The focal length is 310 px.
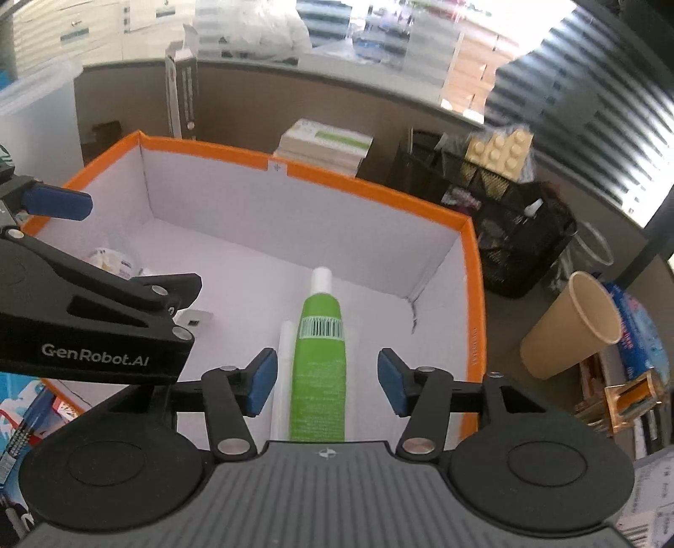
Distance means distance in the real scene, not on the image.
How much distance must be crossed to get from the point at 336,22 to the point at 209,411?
14.24 inches

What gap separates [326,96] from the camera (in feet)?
1.031

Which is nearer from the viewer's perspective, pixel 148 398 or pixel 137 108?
pixel 148 398

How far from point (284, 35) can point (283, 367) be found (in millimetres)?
344

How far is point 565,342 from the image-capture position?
0.208m

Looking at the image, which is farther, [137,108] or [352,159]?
[137,108]

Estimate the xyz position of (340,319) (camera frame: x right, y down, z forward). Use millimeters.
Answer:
(10, 27, 212)

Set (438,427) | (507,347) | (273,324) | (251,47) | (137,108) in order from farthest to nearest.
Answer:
(137,108), (251,47), (507,347), (273,324), (438,427)

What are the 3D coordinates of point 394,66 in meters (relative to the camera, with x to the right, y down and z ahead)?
(0.074, -0.230, 0.278)

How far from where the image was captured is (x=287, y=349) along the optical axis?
213 mm

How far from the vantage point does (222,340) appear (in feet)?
0.744

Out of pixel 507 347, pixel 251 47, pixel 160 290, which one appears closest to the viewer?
pixel 160 290

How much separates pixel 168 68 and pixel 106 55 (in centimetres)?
20.5

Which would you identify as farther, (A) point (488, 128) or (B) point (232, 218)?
(A) point (488, 128)

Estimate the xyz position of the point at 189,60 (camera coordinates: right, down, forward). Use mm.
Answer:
(-148, -238, 256)

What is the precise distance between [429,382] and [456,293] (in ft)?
0.390

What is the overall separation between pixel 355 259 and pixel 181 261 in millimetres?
156

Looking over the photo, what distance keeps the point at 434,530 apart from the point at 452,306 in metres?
0.170

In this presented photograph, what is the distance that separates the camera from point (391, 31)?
24.8cm

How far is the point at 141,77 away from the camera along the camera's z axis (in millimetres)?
329

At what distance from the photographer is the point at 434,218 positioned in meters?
0.208

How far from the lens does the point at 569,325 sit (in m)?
0.201

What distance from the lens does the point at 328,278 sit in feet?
0.759
